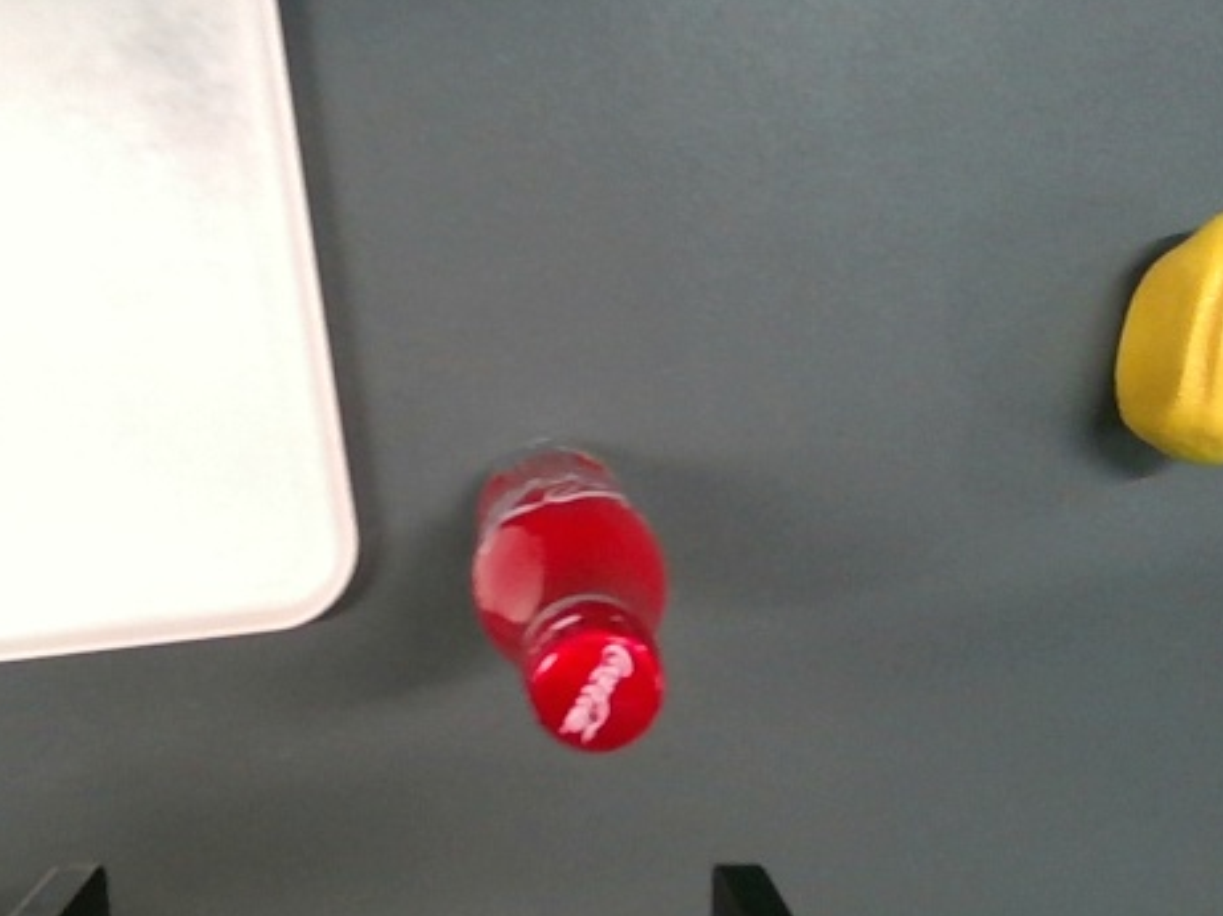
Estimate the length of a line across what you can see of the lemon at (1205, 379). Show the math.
Real size ≈ 7.9 cm
Edge pixels: (1205, 224), (1205, 465)
Size in pixels = 465 - 224 = 241 px
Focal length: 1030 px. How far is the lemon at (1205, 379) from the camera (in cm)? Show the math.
Distance = focal length · real size / size in pixels = 1030 · 7.9 / 241 = 33.8 cm
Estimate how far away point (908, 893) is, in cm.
41.0
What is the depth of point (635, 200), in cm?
35.3
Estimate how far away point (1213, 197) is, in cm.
35.2
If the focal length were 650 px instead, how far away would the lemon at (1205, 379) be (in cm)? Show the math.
Distance = focal length · real size / size in pixels = 650 · 7.9 / 241 = 21.3 cm
